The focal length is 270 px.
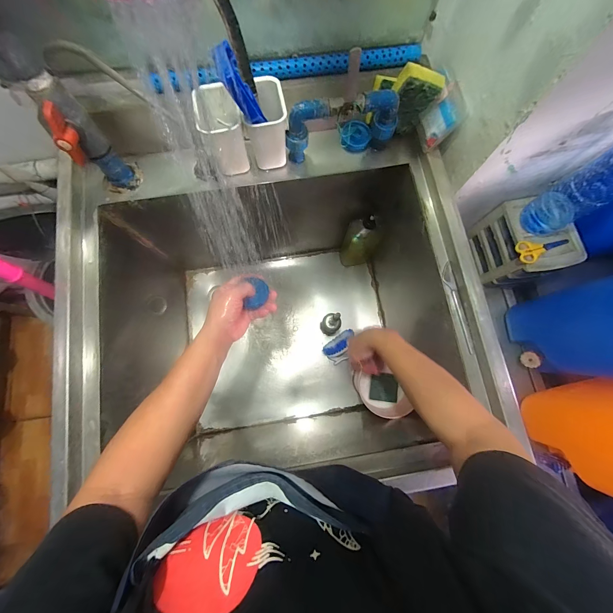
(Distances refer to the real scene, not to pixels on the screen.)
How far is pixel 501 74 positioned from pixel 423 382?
1.510 ft

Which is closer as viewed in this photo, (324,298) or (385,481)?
(385,481)

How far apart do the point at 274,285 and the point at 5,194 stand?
2.738 ft

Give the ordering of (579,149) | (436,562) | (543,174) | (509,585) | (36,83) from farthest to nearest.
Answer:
(543,174) → (579,149) → (36,83) → (436,562) → (509,585)

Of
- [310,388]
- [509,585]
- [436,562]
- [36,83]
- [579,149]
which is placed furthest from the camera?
[310,388]

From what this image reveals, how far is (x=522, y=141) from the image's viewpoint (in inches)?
16.64

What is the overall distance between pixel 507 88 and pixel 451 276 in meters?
0.279

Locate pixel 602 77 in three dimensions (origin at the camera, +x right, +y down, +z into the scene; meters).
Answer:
(0.369, -0.286, 0.338)

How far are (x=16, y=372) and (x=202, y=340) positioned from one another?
1.652m

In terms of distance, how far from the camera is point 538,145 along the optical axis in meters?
0.439

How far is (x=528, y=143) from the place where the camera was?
0.429 meters

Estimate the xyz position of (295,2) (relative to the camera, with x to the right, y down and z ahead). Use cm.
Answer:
(-1.7, -47.0, 41.9)

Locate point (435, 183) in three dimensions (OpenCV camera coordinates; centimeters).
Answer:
(24.9, -23.8, 52.2)

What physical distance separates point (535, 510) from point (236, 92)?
1.897 feet

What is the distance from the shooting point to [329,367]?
2.820 ft

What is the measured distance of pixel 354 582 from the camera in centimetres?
18.4

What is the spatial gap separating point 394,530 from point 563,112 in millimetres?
562

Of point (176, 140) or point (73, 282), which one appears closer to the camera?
point (73, 282)

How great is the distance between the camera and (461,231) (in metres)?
0.489

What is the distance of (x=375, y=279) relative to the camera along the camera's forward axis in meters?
0.904

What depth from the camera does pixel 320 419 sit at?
832 mm

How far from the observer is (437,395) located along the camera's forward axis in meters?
0.368

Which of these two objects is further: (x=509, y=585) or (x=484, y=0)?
(x=484, y=0)
